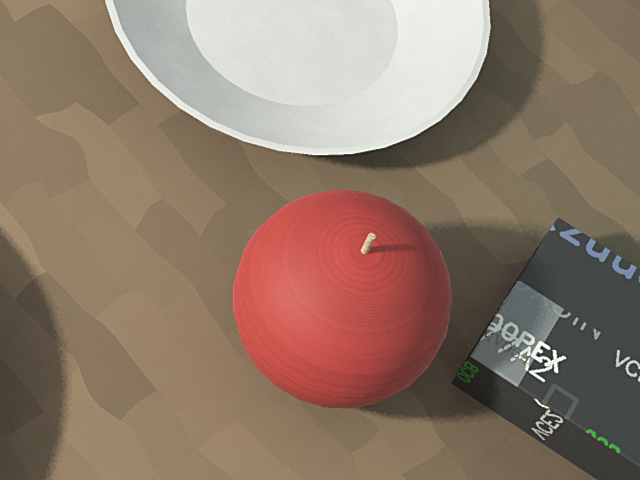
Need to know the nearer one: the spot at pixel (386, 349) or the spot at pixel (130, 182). the spot at pixel (386, 349)
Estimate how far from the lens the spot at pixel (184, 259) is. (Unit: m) around 0.513 m
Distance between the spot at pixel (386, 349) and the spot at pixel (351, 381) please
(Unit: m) around 0.017 m
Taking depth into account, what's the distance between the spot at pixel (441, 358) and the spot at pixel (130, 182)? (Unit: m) around 0.139 m
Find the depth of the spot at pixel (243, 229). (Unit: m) around 0.525 m
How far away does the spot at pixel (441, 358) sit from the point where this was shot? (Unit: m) around 0.514 m
